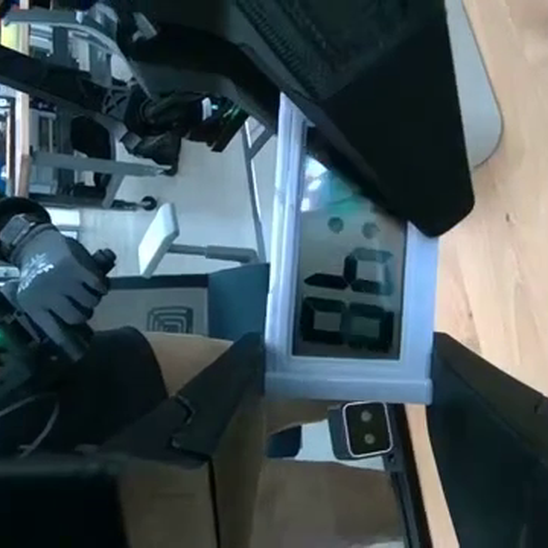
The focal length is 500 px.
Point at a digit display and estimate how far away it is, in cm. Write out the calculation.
Pixel: (352, 248)
Edge pixels: (345, 357), (355, 194)
Size in the image = √((355 − 345)² + (357 − 194)²) = 163 px
True size ≈ 3.2 cm
Distance from the camera = focal length × true size / size in the image = 500 × 3.2 / 163 = 9.8 cm
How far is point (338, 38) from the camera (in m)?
0.08
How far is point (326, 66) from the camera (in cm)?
8.2
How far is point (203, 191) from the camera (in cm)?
306.5
